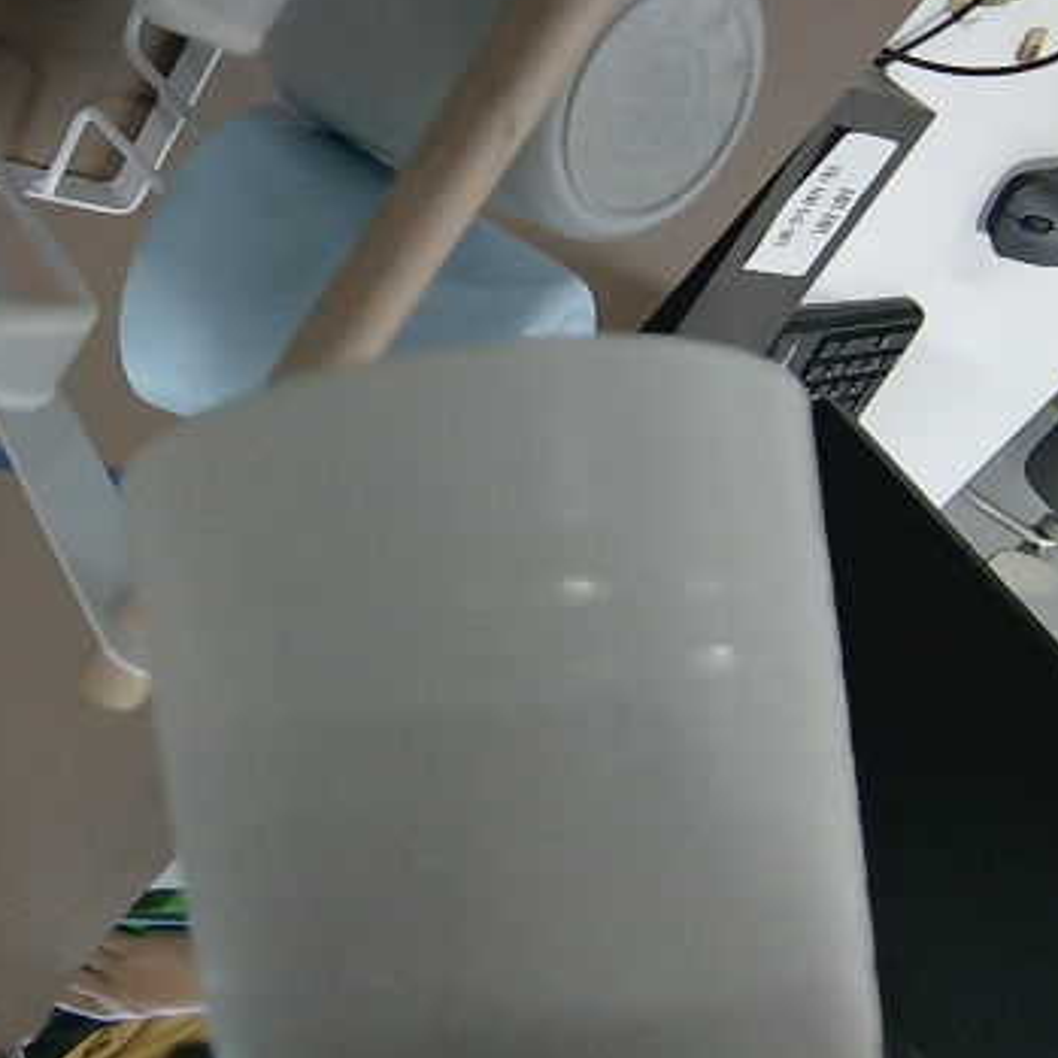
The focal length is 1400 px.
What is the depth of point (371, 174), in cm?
29.2
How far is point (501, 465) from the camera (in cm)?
11.2
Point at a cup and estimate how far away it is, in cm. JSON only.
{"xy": [501, 719], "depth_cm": 10.9}
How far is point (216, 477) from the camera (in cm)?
12.3
